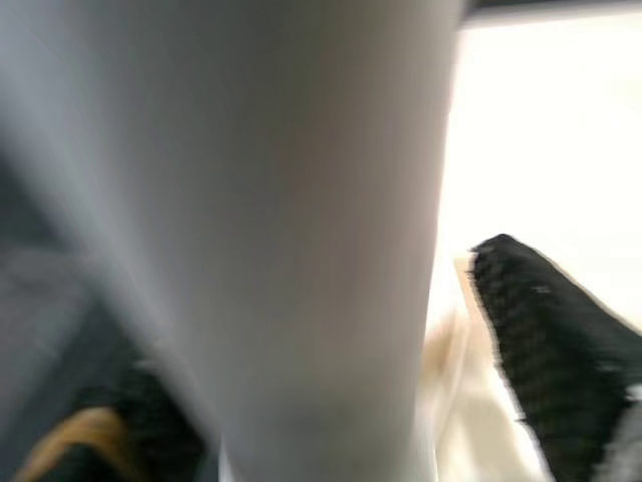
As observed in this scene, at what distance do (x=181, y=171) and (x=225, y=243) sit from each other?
0.035 ft

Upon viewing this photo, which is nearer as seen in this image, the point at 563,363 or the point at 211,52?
the point at 211,52

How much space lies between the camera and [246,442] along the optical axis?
0.07m

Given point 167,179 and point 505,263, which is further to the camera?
point 505,263

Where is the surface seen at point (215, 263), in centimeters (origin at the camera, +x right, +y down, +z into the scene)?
(-1.4, 0.4, 5.3)

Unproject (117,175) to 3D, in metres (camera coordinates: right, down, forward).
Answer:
(-0.024, -0.007, 0.048)

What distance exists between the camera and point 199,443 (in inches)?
2.72

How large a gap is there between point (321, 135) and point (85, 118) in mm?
26

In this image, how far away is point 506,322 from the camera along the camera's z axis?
79 mm

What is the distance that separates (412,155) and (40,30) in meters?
0.04

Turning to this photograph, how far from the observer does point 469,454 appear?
146 millimetres

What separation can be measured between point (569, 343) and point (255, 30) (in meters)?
0.06

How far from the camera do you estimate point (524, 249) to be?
3.24 inches

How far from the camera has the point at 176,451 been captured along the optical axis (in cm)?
6.6

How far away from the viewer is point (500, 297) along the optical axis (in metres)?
0.08

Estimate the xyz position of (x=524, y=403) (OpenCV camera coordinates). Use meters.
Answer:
(0.036, 0.029, 0.071)

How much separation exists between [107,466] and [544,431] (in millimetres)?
67

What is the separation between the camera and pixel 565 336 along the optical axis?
64 mm

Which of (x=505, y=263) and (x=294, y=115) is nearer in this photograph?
(x=294, y=115)

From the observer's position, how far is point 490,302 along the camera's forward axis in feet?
0.28

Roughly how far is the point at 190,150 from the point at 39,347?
0.21m
